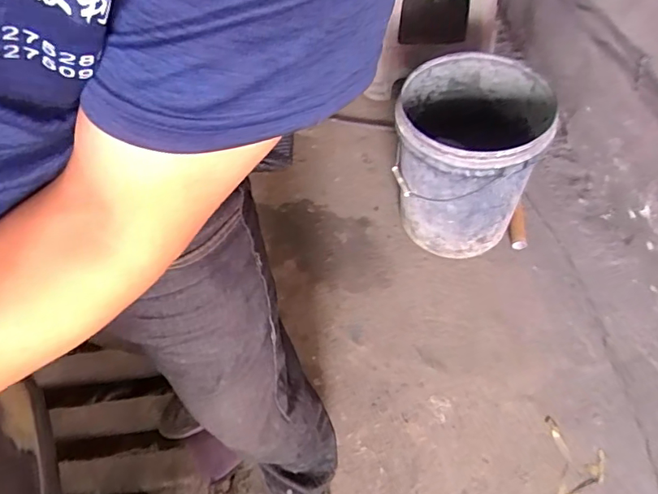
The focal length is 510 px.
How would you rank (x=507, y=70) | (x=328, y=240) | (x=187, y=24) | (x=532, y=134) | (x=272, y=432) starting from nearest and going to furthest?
(x=187, y=24), (x=272, y=432), (x=532, y=134), (x=507, y=70), (x=328, y=240)

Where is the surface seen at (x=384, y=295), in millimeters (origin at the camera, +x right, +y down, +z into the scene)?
(136, 118, 1254)

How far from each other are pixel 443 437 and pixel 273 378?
0.593 meters

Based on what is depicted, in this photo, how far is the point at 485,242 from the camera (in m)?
1.242

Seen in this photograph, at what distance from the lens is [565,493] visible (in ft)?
3.329

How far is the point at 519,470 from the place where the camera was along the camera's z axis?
1037mm

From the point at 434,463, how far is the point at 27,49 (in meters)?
1.040

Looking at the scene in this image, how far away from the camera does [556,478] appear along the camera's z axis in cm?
103.0

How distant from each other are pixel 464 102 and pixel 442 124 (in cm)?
6.8

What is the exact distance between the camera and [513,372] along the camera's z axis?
1.145 meters

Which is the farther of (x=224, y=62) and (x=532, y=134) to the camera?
(x=532, y=134)

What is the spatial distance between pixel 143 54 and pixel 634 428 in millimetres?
1208

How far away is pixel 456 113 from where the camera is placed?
117.3 cm

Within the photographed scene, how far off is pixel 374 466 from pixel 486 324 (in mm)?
418

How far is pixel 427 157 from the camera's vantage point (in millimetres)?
1017

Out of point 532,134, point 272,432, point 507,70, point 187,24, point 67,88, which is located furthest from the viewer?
point 507,70

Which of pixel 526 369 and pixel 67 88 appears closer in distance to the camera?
pixel 67 88

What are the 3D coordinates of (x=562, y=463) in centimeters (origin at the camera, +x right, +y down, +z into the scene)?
(47.2, 43.7, 103.8)

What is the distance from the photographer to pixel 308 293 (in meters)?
1.290

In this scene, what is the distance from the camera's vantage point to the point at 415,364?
1161 millimetres

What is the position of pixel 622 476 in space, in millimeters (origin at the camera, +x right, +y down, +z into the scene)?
(583, 456, 1021)

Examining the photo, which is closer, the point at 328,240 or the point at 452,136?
the point at 452,136

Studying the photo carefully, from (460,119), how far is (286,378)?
0.751 meters
